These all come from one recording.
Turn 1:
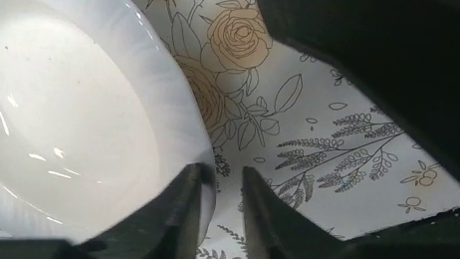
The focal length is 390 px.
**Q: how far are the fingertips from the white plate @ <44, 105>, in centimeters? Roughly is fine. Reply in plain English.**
Straight-line range from the fingertips to the white plate @ <44, 105>: 11 cm.

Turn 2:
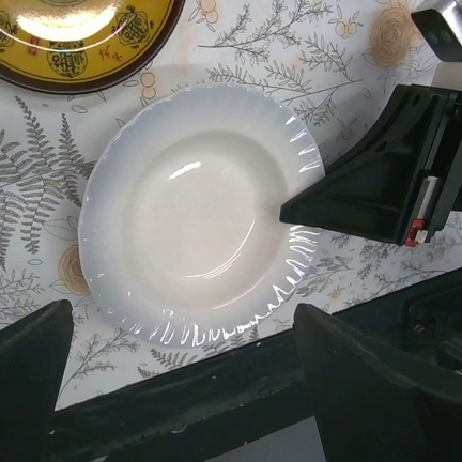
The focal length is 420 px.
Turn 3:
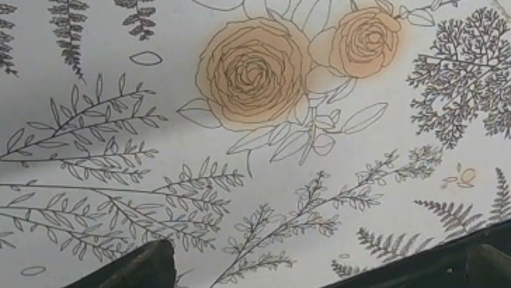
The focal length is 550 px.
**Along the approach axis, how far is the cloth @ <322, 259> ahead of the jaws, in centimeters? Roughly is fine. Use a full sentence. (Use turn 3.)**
In the gripper's forward direction, the gap from the tips to the cloth @ <322, 259> measures 5 cm.

